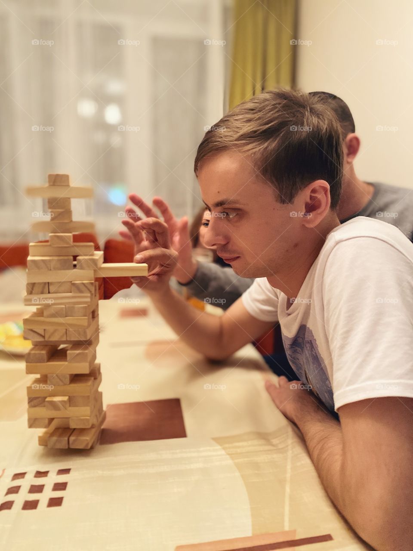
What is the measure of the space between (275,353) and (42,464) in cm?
91

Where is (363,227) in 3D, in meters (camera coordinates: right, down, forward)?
(0.23, -0.07, 0.59)

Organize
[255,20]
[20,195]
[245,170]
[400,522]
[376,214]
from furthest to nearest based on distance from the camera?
1. [20,195]
2. [255,20]
3. [376,214]
4. [245,170]
5. [400,522]

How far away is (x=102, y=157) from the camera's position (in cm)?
201

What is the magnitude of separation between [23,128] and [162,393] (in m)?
1.65

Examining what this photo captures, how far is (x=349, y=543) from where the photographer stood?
504 millimetres

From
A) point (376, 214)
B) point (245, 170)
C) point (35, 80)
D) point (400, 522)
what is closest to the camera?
point (400, 522)

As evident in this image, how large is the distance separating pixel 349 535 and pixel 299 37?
92 centimetres

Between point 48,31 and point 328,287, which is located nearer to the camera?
point 328,287

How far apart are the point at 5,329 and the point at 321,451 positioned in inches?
38.5

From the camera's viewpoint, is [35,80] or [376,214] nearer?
[376,214]

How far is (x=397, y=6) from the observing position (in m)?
0.73

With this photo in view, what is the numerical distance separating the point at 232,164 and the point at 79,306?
0.35 m

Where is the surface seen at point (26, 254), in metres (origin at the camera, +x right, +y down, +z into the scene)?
(-0.69, -0.08, 1.53)

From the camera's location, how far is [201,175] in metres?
0.68

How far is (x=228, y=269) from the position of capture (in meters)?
1.24

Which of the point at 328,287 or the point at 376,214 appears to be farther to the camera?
the point at 376,214

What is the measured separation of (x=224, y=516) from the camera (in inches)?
21.9

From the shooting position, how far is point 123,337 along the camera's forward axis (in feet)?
4.08

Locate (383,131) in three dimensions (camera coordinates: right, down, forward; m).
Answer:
(0.35, -0.28, 0.78)

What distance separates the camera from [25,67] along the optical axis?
195 centimetres

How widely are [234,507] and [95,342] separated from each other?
37 centimetres

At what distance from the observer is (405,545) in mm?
481
